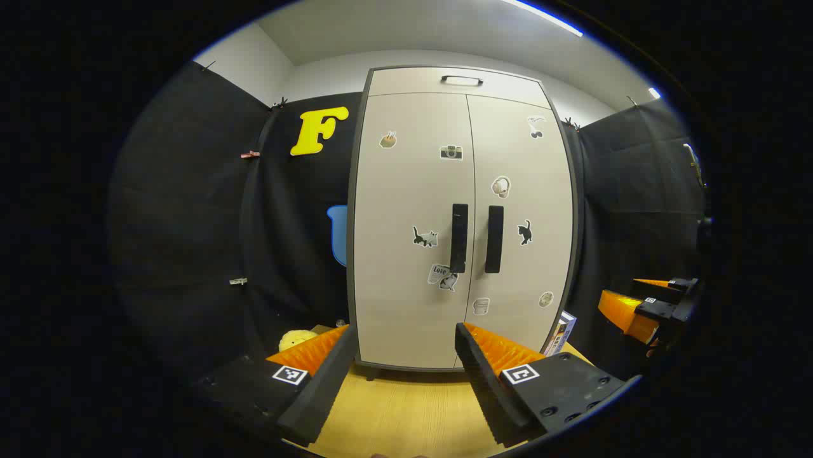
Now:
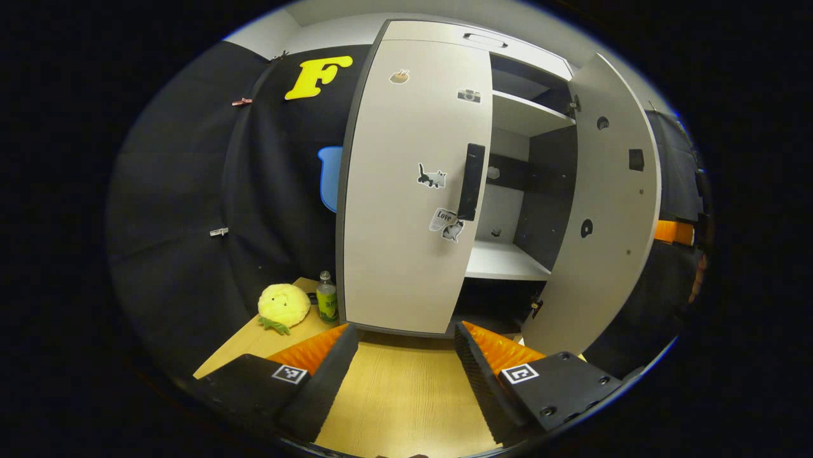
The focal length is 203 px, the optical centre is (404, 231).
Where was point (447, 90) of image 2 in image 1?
[431, 150]
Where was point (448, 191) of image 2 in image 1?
[440, 248]
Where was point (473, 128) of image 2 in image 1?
[457, 186]
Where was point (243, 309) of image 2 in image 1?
[263, 350]
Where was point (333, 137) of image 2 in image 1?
[339, 197]
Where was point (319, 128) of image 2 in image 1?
[325, 186]
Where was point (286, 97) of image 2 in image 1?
[291, 152]
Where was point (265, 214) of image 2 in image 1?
[281, 265]
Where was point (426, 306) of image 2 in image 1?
[433, 345]
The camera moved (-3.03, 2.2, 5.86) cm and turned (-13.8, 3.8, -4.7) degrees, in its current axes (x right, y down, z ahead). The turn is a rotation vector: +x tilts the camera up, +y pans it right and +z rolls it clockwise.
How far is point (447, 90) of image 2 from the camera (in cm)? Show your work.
In image 1: (431, 150)
Lens distortion: too large to triangulate
Depth by eye ≈ 29.3 cm
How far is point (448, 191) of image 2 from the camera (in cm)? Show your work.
In image 1: (440, 248)
Lens distortion: small
With the camera's turn undone = (440, 248) rotated by (13.8, -3.8, 4.7) degrees = (427, 201)
Shift in x = 427 − 448 = -21 px
Pixels from centre = 427 − 404 = 23 px
Depth = (focal length × move right − pixels from centre × move ahead) ÷ shift = (203 × (-3.03) − 23 × 5.86) ÷ (-21) = (-615.09 − 134.78) ÷ (-21) = -749.87 ÷ (-21) = 35.7 cm
